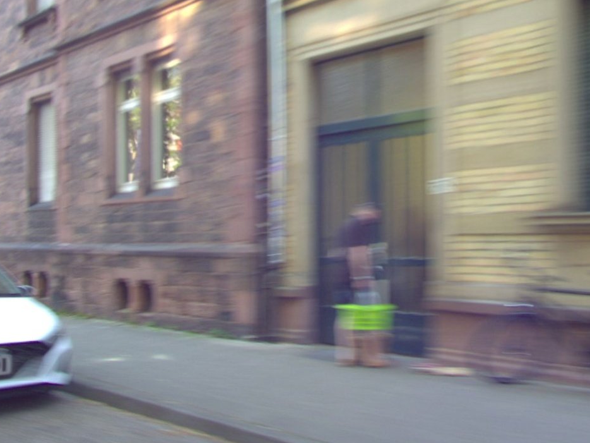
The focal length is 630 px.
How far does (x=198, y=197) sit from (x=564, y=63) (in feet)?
16.2

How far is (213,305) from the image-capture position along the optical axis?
8.30 meters

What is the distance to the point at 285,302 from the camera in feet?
25.5

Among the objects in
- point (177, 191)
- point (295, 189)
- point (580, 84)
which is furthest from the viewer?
point (177, 191)

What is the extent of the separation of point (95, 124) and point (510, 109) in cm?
704

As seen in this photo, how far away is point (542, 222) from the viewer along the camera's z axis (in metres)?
5.66

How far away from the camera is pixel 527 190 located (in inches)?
229

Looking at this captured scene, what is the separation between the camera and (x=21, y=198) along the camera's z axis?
1275 centimetres

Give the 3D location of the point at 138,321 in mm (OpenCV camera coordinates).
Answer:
(-2350, 1461, 9474)

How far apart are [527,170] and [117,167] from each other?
22.4 ft

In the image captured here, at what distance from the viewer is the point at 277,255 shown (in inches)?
308

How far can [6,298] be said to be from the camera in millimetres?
6272

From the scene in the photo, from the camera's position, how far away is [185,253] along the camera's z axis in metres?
8.74

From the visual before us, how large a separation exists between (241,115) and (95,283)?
4033 mm

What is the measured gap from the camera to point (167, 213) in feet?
30.0

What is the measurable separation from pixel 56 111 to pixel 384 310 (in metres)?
8.32

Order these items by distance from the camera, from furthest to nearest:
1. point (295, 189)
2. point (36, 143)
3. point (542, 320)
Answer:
point (36, 143) > point (295, 189) > point (542, 320)

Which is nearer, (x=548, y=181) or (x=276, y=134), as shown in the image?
(x=548, y=181)

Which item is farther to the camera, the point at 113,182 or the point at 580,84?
the point at 113,182

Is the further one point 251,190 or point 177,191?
point 177,191

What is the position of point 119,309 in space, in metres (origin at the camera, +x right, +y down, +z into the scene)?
(-2.75, 1.34, 9.92)

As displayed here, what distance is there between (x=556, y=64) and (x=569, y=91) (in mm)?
286

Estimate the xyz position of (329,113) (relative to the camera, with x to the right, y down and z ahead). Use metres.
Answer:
(0.45, -1.37, 8.23)
